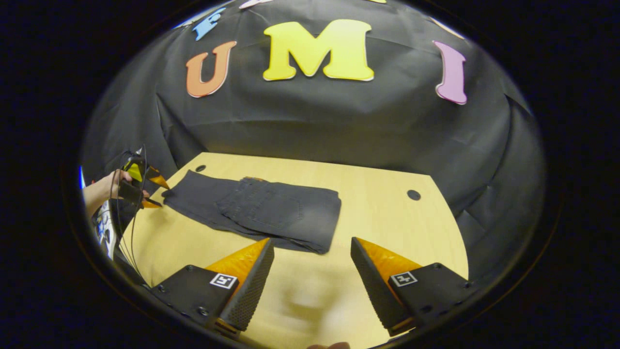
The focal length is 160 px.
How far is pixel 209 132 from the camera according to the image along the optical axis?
0.591m

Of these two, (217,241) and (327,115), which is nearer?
(217,241)

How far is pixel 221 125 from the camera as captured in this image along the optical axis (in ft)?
1.893

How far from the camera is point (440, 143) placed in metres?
0.428

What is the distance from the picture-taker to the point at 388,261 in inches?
3.69

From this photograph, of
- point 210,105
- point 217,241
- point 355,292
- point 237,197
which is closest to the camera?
point 355,292

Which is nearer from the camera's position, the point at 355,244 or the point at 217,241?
the point at 355,244

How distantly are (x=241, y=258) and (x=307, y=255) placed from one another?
239 millimetres

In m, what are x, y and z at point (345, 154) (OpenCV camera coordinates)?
(0.133, -0.102, 0.578)

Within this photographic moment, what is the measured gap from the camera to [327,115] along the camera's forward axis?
49.4cm

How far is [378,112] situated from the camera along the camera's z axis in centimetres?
44.2

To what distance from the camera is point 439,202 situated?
40.8 centimetres

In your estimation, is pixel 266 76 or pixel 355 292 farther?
pixel 266 76

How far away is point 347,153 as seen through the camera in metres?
0.571

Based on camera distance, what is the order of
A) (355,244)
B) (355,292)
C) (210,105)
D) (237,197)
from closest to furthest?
(355,244)
(355,292)
(237,197)
(210,105)

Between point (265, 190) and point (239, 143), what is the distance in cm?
37.0

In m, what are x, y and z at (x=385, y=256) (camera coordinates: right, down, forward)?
(0.061, 0.072, 0.102)

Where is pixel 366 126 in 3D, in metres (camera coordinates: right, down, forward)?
(0.194, -0.202, 0.486)

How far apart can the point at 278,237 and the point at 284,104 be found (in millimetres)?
486

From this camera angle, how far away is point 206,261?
0.827ft

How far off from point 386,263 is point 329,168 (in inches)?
20.12

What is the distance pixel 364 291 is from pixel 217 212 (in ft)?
1.395

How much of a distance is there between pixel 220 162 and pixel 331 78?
0.604 meters
